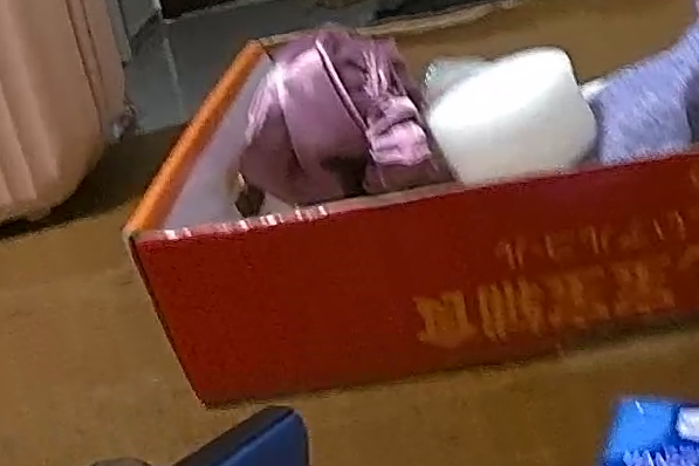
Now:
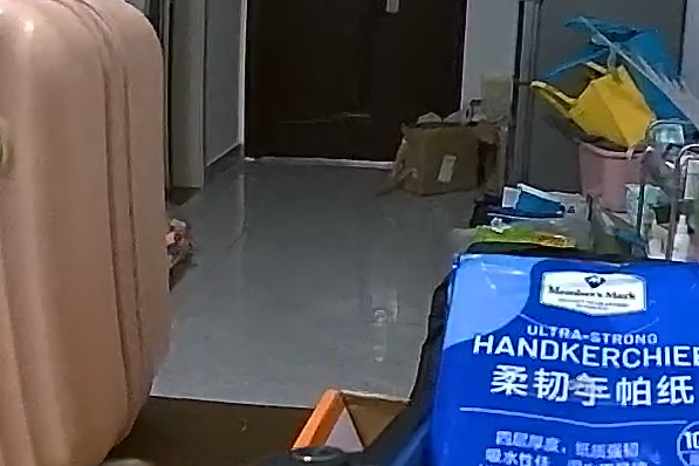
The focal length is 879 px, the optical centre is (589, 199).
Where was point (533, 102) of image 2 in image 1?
out of view
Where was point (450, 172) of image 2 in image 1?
out of view
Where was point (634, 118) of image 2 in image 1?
out of view
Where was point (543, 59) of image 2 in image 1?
out of view
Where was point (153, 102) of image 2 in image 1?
out of view
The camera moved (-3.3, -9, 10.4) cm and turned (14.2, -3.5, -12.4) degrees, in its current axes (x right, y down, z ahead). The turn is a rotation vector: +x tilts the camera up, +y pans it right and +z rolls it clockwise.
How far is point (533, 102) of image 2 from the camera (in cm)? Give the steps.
Same point in image 1: out of view, so can't triangulate
Depth by eye ≈ 297.8 cm
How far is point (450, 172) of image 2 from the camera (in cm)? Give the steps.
Same point in image 1: out of view, so can't triangulate
Depth by eye ≈ 418.4 cm
